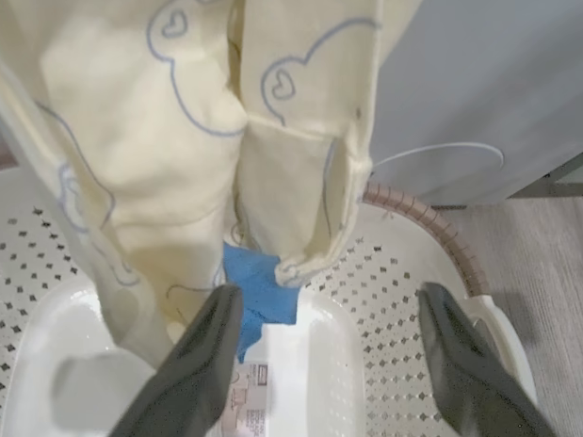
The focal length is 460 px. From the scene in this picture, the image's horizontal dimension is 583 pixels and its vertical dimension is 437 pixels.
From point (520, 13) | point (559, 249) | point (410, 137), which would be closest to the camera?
point (520, 13)

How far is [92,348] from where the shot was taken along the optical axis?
35.2 centimetres

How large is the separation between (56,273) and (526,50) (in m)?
0.330

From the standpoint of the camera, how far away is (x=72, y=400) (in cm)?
33.9

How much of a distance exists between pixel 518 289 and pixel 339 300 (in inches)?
8.94

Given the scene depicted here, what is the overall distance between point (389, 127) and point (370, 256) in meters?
0.080

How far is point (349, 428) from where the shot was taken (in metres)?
0.328

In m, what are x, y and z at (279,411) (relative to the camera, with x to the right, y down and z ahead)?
(-0.010, 0.151, 0.358)

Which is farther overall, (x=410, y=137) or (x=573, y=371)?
(x=573, y=371)

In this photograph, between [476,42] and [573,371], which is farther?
[573,371]

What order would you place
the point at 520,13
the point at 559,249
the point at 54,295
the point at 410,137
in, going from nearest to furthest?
the point at 520,13 < the point at 410,137 < the point at 54,295 < the point at 559,249

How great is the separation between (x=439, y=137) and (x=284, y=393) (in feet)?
0.748

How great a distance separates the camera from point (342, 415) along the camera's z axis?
1.117 feet

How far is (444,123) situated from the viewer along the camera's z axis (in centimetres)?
27.0

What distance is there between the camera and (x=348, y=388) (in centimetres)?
34.3

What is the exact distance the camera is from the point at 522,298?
45.2 cm

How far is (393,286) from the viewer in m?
0.282

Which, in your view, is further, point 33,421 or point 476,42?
point 33,421

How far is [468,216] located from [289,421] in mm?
274

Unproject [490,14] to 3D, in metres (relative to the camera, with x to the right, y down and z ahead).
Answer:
(0.081, -0.084, 0.183)

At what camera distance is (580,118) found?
0.281m

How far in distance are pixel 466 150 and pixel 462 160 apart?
2.0 cm

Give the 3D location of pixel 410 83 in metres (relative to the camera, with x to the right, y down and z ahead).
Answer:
(0.058, -0.067, 0.225)
